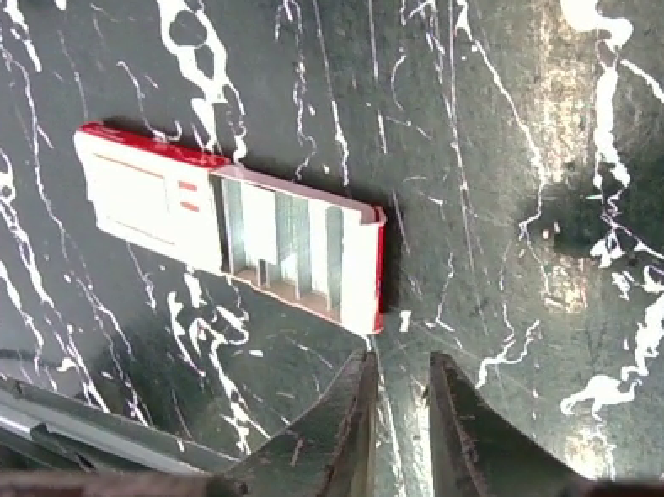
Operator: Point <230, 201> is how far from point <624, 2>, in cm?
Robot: approx 13.2 cm
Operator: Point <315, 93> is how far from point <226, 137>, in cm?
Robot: approx 4.3 cm
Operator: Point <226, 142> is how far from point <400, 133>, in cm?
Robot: approx 6.8 cm
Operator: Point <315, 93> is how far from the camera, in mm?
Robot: Estimated at 191 mm.
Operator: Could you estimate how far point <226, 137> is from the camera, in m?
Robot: 0.221 m, roughly.
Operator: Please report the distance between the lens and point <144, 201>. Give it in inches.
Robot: That's 9.5 in.
